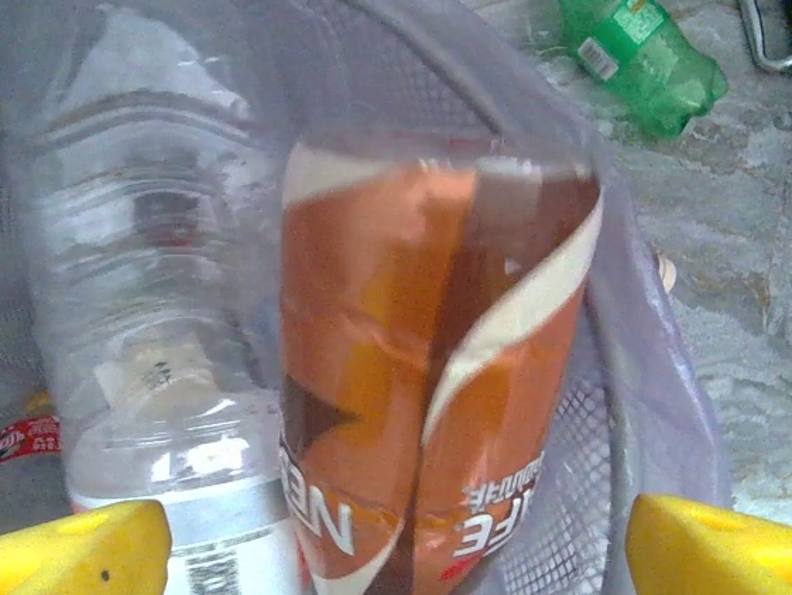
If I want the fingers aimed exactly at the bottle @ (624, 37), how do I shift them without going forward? Shift it 161 millimetres to the right and 85 millimetres up.
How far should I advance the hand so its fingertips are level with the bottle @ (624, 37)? Around 366 millimetres to go.
